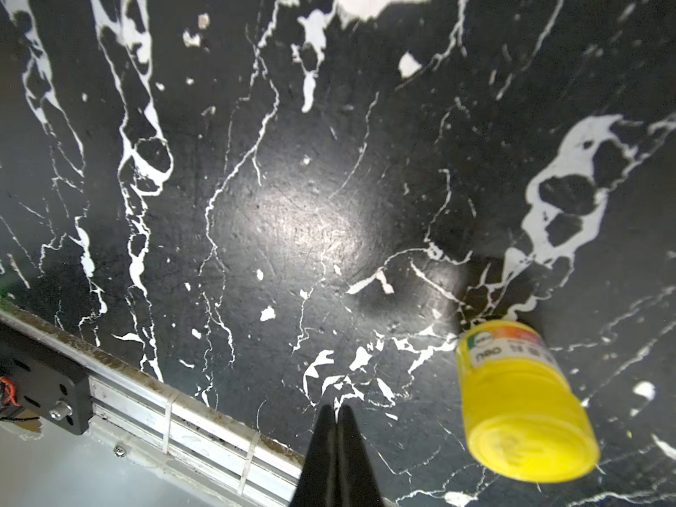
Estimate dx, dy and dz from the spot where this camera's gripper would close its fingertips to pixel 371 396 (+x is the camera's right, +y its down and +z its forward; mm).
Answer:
(15, 14, 45)

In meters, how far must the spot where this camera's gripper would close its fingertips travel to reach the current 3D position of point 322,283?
0.049

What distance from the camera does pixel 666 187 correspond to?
0.081 metres

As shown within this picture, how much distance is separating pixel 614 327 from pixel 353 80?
120 millimetres

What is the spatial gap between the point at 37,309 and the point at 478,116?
10.57 inches

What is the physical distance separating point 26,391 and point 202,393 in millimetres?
155

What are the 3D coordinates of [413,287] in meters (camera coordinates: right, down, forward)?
(0.030, 0.013, 0.112)

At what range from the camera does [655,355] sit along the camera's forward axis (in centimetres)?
9.9

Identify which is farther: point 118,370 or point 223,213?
point 118,370

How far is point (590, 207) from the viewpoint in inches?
3.45

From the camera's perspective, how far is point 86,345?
0.196 metres

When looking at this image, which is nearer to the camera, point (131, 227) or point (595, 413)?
point (595, 413)

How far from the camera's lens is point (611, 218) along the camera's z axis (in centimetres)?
8.7

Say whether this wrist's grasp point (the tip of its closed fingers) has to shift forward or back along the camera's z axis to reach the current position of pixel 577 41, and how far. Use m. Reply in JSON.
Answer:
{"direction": "back", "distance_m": 0.019}

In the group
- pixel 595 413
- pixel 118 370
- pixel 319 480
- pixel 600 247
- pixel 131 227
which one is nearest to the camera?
pixel 319 480

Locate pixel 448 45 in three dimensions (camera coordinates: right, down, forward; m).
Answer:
(0.032, -0.056, 0.082)

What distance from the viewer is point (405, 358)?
126 millimetres

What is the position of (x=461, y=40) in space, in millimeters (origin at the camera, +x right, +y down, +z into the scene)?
(35, -56, 81)

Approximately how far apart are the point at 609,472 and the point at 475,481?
57 mm

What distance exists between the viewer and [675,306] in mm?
92

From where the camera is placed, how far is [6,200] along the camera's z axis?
0.154 meters

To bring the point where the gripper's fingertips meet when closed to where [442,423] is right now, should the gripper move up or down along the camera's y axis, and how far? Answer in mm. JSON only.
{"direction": "down", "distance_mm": 24}

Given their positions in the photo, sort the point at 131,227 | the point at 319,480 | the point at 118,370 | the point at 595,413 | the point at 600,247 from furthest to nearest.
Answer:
the point at 118,370, the point at 131,227, the point at 595,413, the point at 600,247, the point at 319,480

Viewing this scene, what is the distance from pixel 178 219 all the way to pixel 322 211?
6.8 cm

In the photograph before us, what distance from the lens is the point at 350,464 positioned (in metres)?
0.066

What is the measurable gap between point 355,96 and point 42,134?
0.477 feet

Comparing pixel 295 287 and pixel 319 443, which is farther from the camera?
pixel 295 287
